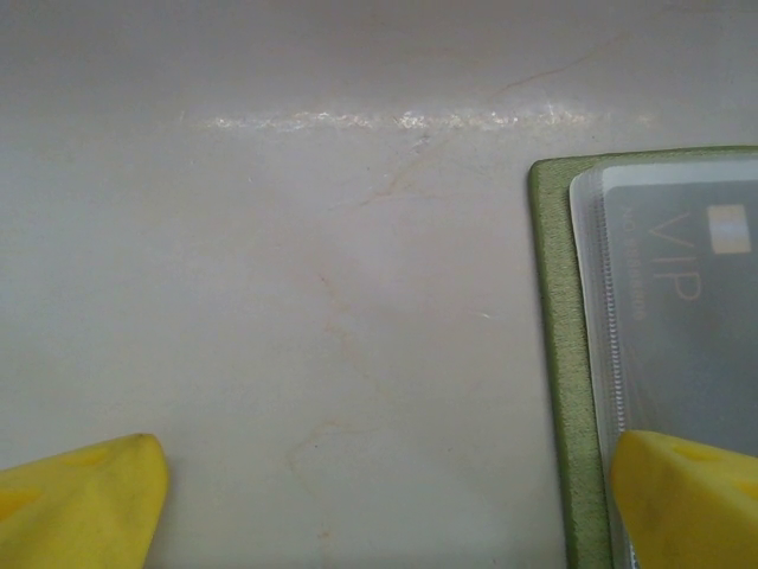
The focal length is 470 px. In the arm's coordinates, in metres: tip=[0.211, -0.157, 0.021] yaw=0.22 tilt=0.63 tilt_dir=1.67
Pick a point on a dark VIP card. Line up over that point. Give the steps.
Dark VIP card: pixel (680, 245)
Spot straight below the gripper: (383, 448)
Error right in the picture ≈ 0.066 m
Error up in the picture ≈ 0.043 m
Picture right, in the arm's axes = (cos(yaw), sin(yaw)) = (cos(0.22), sin(0.22)) = (0.976, 0.218)
Picture up, in the arm's axes = (-sin(yaw), cos(yaw)) = (-0.218, 0.976)
Move = error right × picture right + error up × picture up = 0.066 × (0.976, 0.218) + 0.043 × (-0.218, 0.976) = (0.055, 0.056) m
Target = tip + move = (0.211, -0.157) + (0.055, 0.056) = (0.266, -0.101) m
Distance to move = √(0.055² + 0.056²) = 0.078 m
Lined up before moving (within 0.02 m)? 0.078 ≥ 0.02, so no
